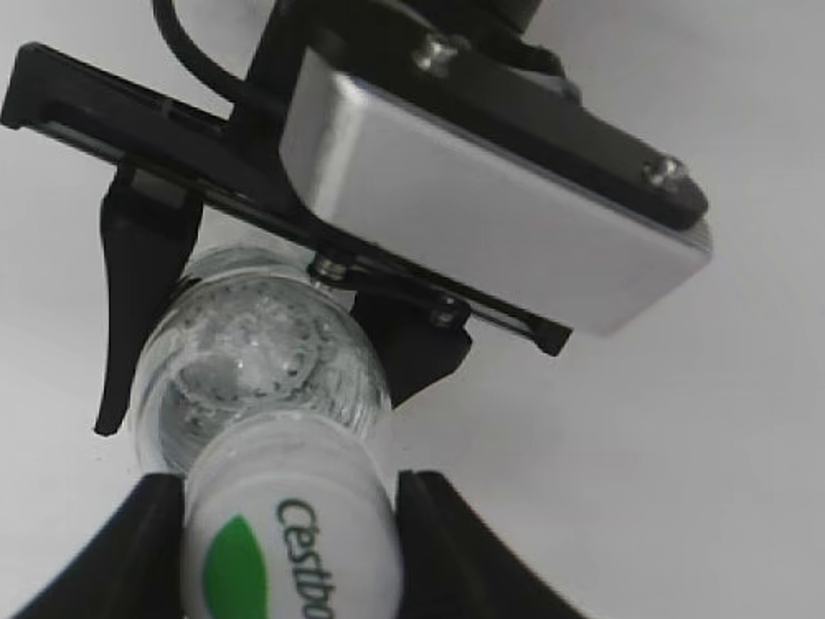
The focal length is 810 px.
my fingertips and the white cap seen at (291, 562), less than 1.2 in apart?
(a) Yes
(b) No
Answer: a
